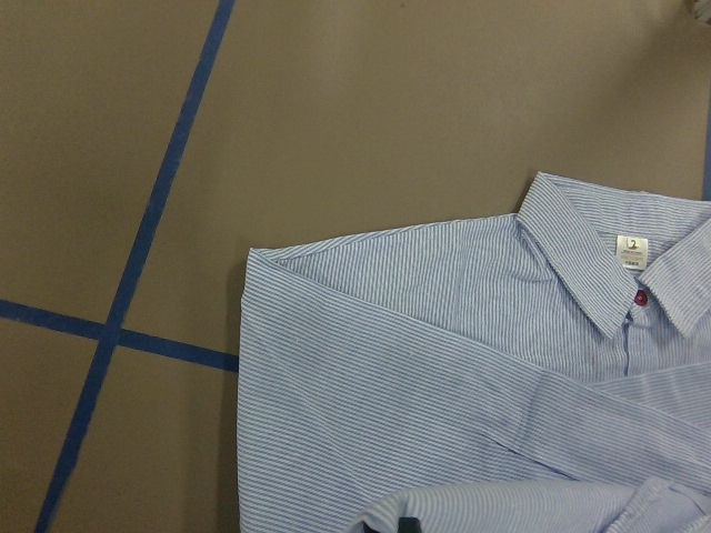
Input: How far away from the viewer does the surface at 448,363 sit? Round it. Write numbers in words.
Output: Thirteen inches.
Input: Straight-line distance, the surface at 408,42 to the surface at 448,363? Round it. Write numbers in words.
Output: Nine inches.
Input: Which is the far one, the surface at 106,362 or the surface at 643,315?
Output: The surface at 643,315.
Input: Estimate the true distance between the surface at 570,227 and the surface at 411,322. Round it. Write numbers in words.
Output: Six inches.
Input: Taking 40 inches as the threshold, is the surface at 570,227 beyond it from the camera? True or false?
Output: False.
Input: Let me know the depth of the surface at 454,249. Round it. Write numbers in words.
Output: Fourteen inches.
